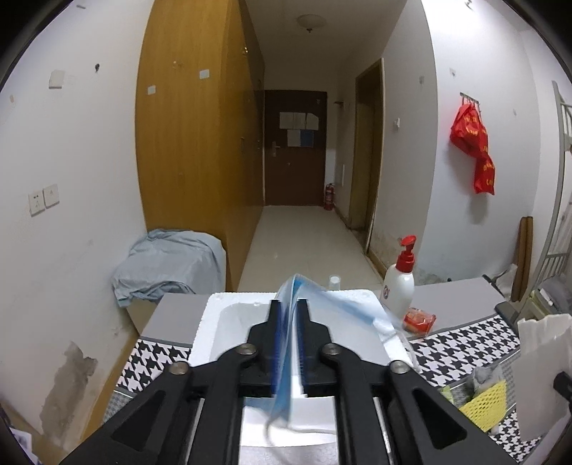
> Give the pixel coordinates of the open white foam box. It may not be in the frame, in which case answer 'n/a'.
(232, 315)
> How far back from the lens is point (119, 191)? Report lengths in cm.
97.4
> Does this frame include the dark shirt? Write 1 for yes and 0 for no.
0
